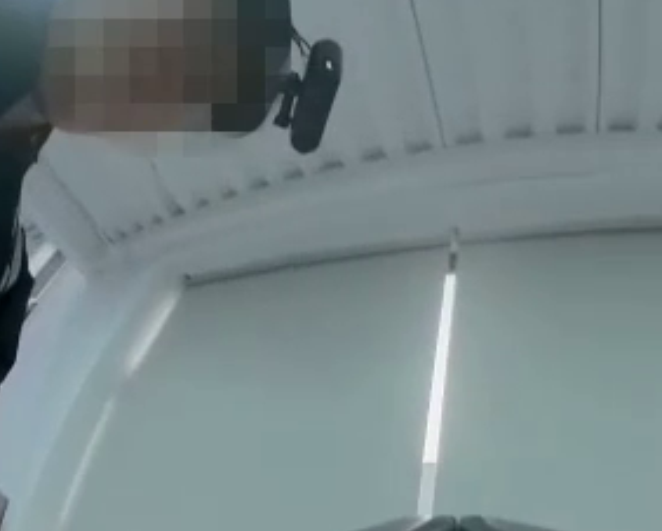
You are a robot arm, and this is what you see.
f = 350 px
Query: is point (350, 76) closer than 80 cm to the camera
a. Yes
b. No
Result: b
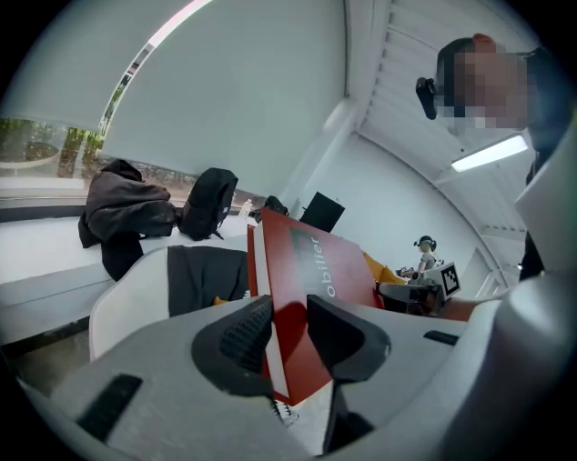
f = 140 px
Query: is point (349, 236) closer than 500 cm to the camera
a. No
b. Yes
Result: b
